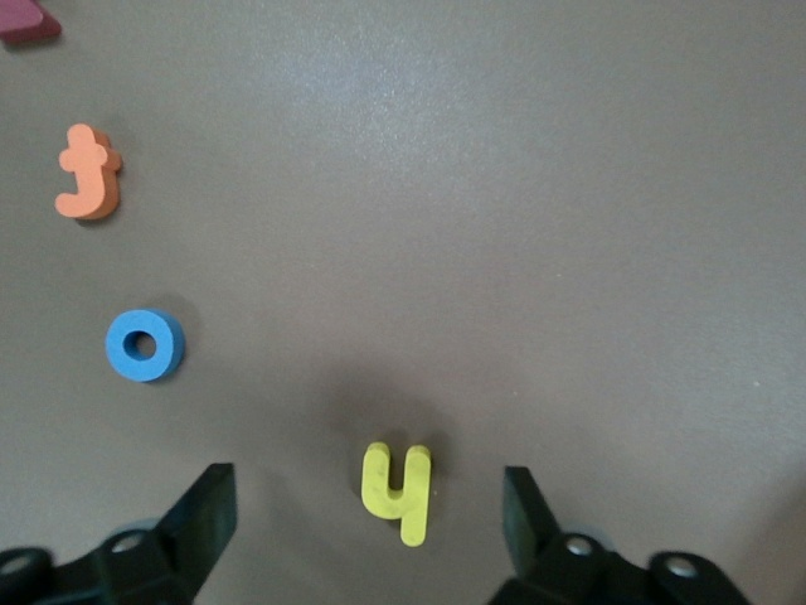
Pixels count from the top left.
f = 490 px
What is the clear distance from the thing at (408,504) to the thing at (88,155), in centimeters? 12.1
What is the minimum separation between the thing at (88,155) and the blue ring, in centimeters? 3.3
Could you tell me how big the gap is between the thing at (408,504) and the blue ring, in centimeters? 7.2
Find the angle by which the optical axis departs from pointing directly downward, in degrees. 4
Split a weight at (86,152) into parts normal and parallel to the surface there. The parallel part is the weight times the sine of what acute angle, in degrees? 2
